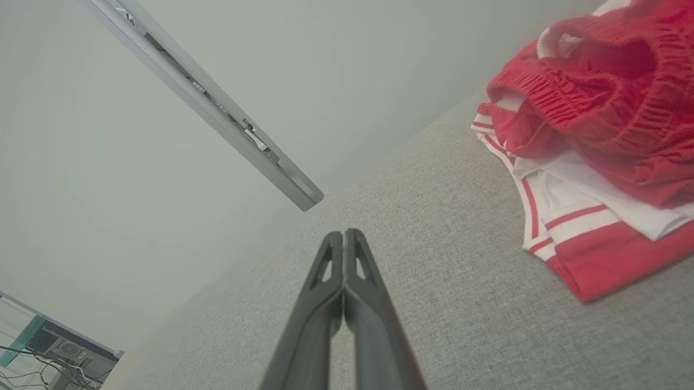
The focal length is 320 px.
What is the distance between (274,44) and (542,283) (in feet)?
1.847

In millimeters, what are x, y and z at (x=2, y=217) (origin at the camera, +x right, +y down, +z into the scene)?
(-847, 57, 710)

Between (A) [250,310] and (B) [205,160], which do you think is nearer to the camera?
(A) [250,310]

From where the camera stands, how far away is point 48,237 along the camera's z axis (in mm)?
755

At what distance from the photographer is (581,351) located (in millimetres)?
142

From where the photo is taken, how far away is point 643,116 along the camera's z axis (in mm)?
139

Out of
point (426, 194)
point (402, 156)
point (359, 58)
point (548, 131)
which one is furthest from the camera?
point (359, 58)

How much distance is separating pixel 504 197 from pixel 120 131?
72.9cm

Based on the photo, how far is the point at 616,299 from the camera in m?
0.146

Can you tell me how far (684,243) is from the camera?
13.9cm

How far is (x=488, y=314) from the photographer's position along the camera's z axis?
179 mm

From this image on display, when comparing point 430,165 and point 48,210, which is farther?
point 48,210

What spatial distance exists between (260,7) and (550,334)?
1.973 feet

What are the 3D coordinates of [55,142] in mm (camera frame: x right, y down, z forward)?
(-629, -112, 633)

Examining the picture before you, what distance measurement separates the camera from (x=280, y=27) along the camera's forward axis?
0.549 meters

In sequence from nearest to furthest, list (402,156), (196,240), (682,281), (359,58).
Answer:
(682,281) < (402,156) < (359,58) < (196,240)

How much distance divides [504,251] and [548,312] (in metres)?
0.045

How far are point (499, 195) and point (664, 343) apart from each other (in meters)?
0.124

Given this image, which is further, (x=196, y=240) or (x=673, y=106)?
(x=196, y=240)

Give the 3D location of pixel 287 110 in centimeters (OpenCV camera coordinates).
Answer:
(-12.4, -17.4, 63.1)

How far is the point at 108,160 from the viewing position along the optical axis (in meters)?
0.668

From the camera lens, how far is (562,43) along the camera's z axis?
0.198 metres

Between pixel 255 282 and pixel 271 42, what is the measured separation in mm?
426
